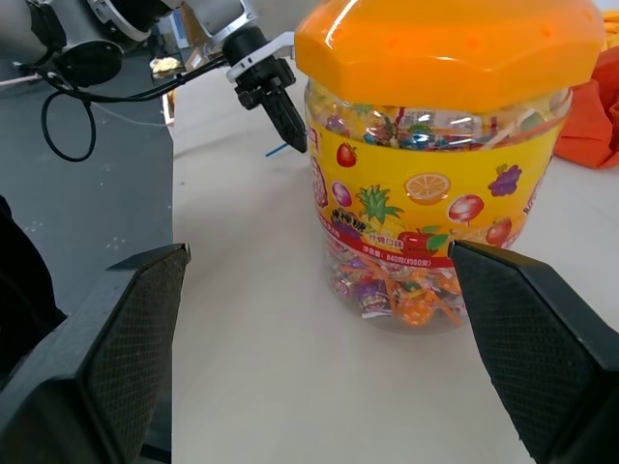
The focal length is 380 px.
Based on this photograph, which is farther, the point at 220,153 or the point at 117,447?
the point at 220,153

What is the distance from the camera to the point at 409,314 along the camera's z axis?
0.264 metres

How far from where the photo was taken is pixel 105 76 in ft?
1.240

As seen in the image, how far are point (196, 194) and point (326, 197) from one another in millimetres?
249

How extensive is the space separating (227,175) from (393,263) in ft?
0.926

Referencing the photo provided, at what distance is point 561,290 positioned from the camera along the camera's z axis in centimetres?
6.8

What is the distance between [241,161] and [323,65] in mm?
314

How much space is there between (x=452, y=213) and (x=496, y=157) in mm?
35

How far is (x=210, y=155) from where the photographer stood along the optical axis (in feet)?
1.614

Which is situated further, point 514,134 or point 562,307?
point 514,134

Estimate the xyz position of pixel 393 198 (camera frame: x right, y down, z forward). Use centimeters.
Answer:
(4.5, -1.6, 19.1)

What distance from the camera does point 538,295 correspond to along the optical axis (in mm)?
68

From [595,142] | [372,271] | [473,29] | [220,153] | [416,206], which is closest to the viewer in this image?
[473,29]

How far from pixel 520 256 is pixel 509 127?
0.347 feet

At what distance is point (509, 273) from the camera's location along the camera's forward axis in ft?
0.248

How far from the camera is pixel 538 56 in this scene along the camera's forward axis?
0.146 m

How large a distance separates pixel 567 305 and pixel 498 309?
1.5 centimetres

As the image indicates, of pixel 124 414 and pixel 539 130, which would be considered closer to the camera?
pixel 124 414

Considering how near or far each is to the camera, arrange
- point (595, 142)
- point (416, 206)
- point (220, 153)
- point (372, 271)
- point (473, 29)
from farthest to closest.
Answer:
point (220, 153) > point (595, 142) > point (372, 271) > point (416, 206) > point (473, 29)

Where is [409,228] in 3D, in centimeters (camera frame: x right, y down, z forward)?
(5.7, -0.1, 20.2)

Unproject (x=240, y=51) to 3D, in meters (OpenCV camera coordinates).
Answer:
(-0.060, -0.175, 0.372)

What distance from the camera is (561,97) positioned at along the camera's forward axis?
0.552 ft

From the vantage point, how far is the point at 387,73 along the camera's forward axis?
0.154 meters
